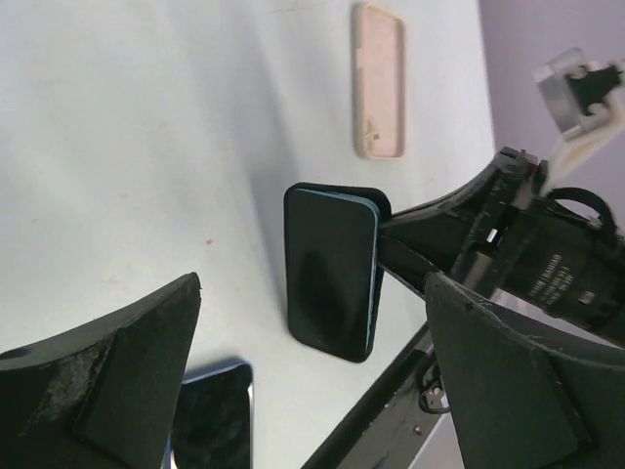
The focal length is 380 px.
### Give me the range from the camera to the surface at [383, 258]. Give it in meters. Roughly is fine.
Depth: 0.27 meters.

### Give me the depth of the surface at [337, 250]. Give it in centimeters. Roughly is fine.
About 27 centimeters.

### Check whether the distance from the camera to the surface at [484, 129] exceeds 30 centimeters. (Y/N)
Y

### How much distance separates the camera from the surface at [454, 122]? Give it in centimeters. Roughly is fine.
I'd estimate 53 centimeters.

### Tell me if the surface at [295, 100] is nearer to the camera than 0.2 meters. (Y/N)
N

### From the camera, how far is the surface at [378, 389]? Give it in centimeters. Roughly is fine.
Approximately 45 centimeters.

